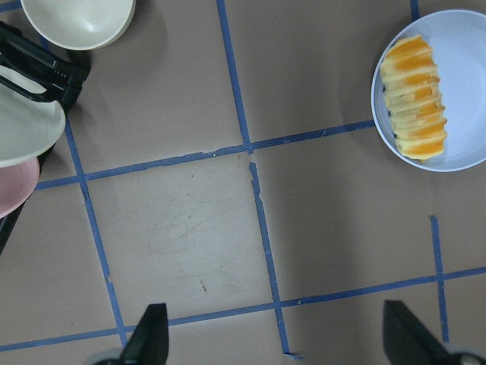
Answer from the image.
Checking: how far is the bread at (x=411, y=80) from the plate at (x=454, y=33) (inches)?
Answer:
4.1 in
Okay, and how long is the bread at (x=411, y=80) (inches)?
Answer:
5.9 in
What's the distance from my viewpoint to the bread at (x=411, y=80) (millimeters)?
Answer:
419 mm
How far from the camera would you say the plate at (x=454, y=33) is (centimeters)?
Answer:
45.0 cm
